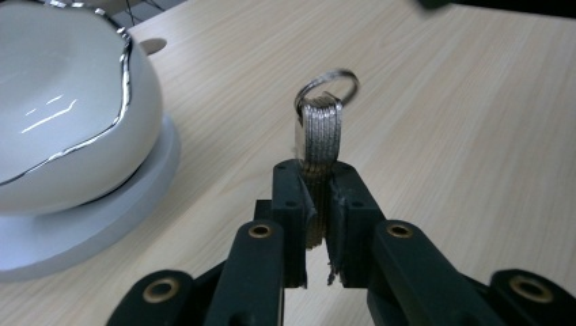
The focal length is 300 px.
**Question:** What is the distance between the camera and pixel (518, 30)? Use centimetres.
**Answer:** 30.8

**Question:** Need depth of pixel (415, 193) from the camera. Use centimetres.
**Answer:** 19.0

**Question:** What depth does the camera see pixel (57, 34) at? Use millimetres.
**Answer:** 186

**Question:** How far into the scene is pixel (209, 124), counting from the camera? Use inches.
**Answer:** 10.2

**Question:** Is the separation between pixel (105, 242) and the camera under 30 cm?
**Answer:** yes

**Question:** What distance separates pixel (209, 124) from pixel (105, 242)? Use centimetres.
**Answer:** 12.2

